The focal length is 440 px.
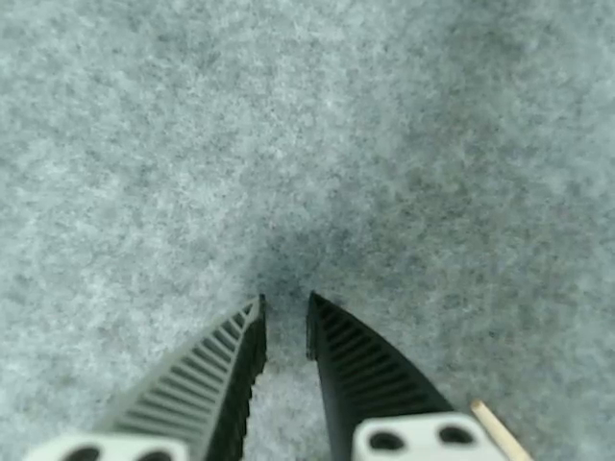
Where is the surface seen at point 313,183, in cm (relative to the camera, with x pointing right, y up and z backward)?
(0.4, 1.1, -11.5)

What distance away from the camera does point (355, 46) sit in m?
0.109

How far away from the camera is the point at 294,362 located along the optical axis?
0.124m

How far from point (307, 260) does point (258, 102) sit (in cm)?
4.4

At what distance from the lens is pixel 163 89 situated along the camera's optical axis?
0.107m

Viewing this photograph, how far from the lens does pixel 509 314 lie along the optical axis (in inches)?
5.03

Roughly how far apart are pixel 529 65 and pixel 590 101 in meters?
0.020

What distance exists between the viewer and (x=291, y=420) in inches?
5.05

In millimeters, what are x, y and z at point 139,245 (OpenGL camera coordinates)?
(-41, -5, -115)

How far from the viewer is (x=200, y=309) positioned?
119mm

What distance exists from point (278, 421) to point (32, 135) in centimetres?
10.1

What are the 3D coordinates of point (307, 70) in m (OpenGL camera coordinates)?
(0.002, 0.039, -0.109)

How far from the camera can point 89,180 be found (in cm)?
11.0

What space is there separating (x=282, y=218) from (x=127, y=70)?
2.06 inches

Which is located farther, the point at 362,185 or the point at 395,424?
the point at 362,185

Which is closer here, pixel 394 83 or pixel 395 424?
pixel 395 424

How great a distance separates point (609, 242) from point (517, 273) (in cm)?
3.1

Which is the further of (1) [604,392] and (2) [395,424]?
(1) [604,392]

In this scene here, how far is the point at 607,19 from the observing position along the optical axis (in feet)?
0.374

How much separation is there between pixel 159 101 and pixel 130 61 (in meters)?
0.011

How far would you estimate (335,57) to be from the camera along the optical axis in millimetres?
109
